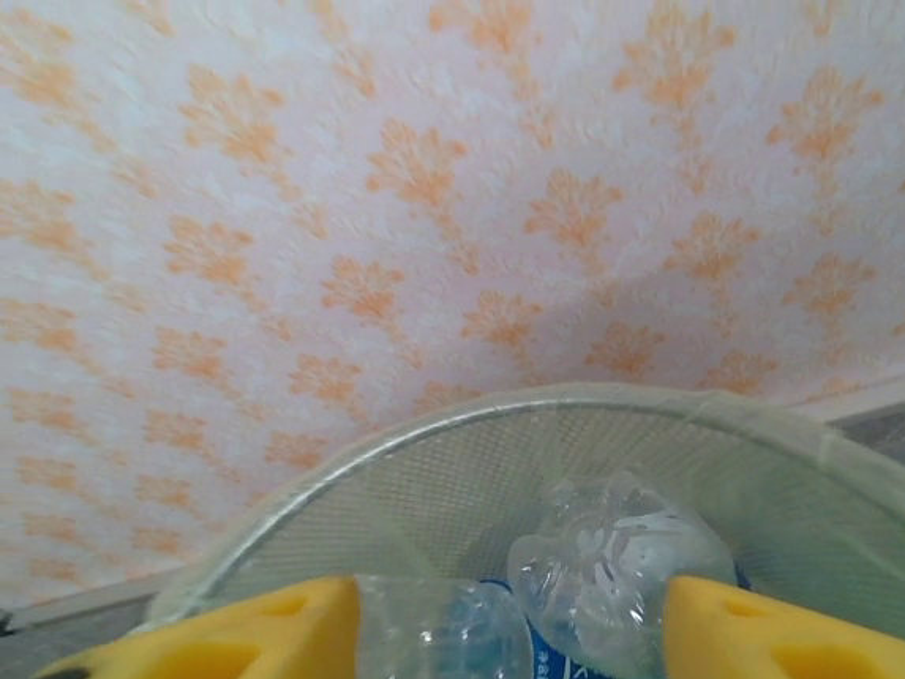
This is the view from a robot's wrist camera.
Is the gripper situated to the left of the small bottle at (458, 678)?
no

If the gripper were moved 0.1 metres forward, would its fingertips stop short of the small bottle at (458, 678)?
no

